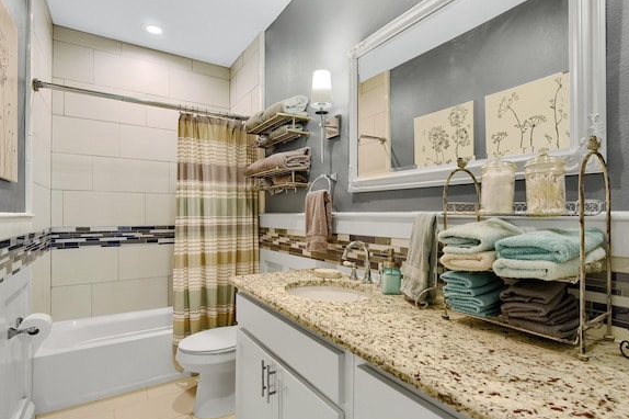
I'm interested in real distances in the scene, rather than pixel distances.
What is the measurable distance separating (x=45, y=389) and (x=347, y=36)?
2693 mm

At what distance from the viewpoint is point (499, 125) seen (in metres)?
1.10

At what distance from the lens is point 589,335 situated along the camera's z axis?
84 cm

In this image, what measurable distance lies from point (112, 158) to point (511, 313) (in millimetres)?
2875

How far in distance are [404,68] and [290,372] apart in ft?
4.19

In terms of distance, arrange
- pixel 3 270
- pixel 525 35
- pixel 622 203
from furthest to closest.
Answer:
pixel 3 270 > pixel 525 35 > pixel 622 203

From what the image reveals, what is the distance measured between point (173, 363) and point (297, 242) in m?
1.30

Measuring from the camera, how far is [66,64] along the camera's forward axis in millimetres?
2538

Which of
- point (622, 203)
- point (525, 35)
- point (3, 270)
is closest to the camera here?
point (622, 203)

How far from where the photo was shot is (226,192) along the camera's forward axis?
8.20 ft

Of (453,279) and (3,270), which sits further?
(3,270)

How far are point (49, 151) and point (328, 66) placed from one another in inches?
82.0

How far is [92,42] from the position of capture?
8.64ft

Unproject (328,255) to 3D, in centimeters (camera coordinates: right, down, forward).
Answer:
(8, 25, 184)

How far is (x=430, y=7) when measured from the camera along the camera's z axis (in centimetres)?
131

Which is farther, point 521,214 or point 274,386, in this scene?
point 274,386

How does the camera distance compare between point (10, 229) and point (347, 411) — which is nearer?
point (347, 411)

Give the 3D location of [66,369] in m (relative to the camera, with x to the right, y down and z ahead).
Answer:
(-1.53, 0.99, 2.07)

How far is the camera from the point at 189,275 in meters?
2.37

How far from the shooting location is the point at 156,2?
7.42ft

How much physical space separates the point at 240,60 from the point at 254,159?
0.99m

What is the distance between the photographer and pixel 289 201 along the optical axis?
7.55 feet

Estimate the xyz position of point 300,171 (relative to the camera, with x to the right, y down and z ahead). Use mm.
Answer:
(-83, -230, 2056)
